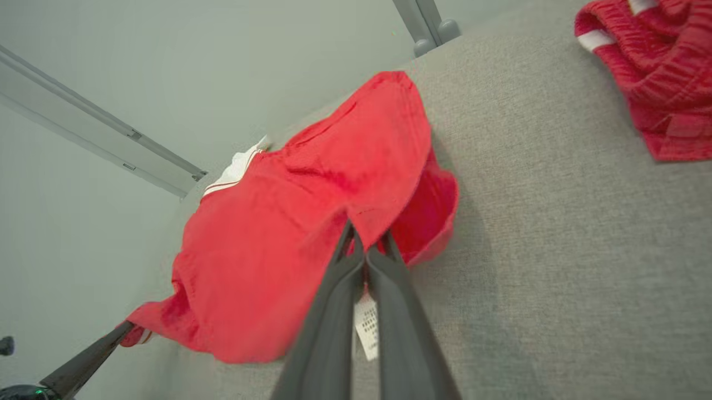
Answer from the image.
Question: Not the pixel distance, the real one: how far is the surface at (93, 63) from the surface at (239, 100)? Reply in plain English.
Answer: 40.9 cm or so.

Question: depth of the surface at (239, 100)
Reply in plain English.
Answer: 77.8 cm or so.

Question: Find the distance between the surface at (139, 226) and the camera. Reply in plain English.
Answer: Looks like 89.7 cm.

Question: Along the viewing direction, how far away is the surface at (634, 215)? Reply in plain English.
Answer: Close to 12.4 cm.

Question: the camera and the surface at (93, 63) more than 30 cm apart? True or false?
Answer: True.

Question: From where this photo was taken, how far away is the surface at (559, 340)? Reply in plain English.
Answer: Approximately 12.0 cm.

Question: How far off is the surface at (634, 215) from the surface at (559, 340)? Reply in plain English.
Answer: About 7.0 cm, straight-line.

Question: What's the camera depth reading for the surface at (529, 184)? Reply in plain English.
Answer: It's 16.1 cm away.

